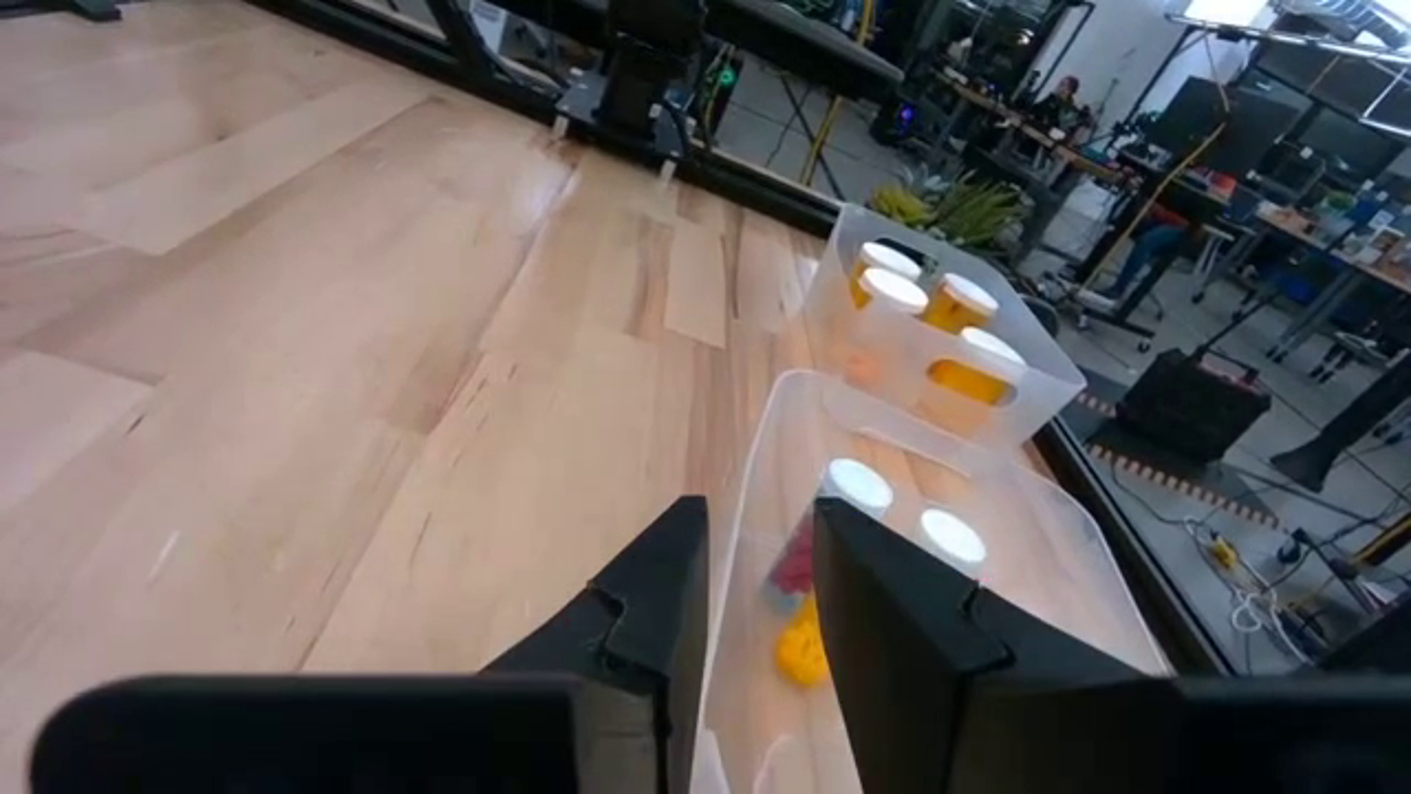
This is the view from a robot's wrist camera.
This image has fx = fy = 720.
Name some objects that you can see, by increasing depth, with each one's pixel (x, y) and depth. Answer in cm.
1. clear plastic bin: [761, 731], 24.6 cm
2. clear plastic bin: [882, 353], 41.8 cm
3. pill bottle with white lid: [984, 387], 41.9 cm
4. pill bottle with white lid: [889, 290], 45.5 cm
5. pill bottle with white lid: [957, 303], 51.5 cm
6. green potted plant: [968, 215], 66.0 cm
7. black box: [1191, 409], 326.1 cm
8. black computer monitor: [1253, 122], 387.7 cm
9. black computer monitor: [1288, 175], 415.5 cm

